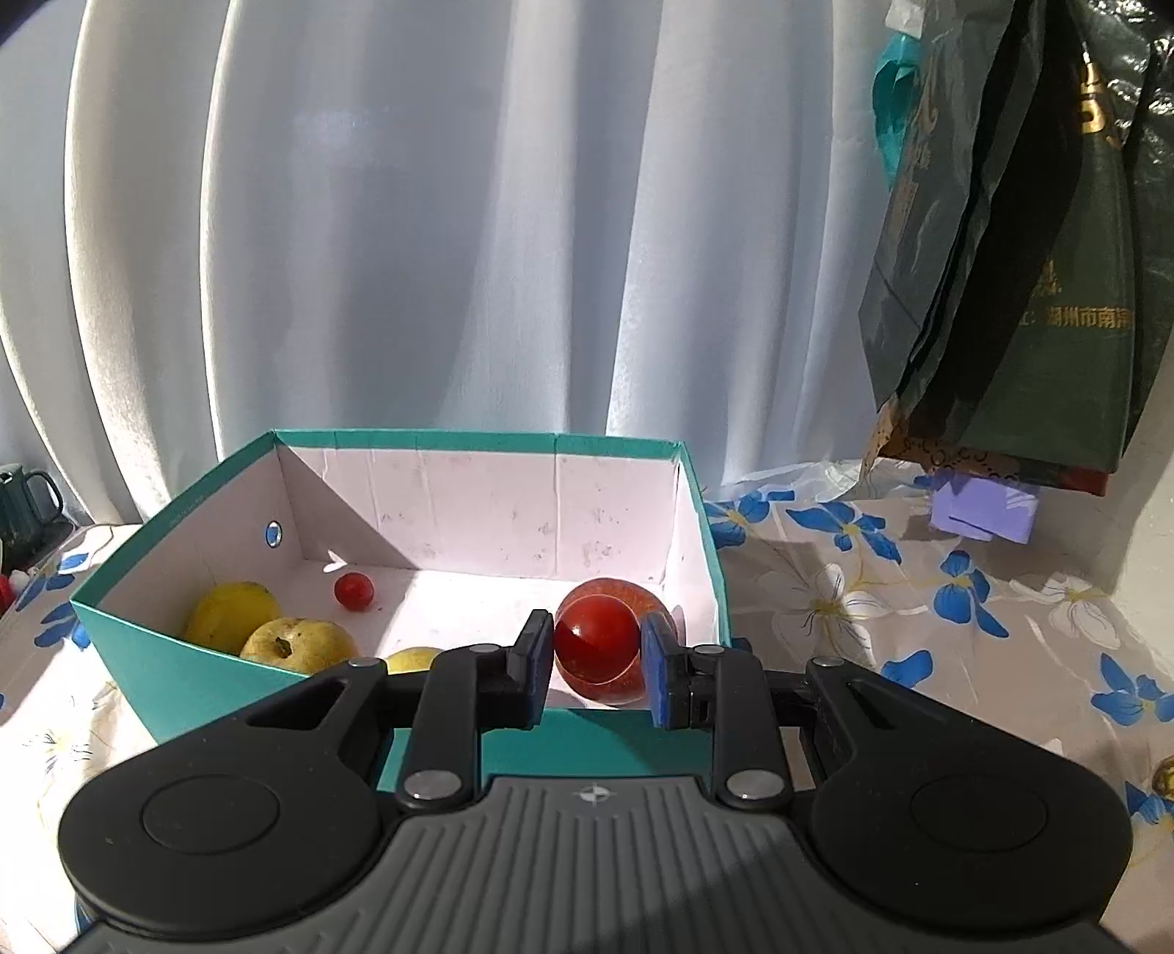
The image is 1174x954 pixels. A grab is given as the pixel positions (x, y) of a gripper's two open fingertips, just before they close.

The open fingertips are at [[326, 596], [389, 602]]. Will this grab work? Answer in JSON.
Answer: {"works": true}

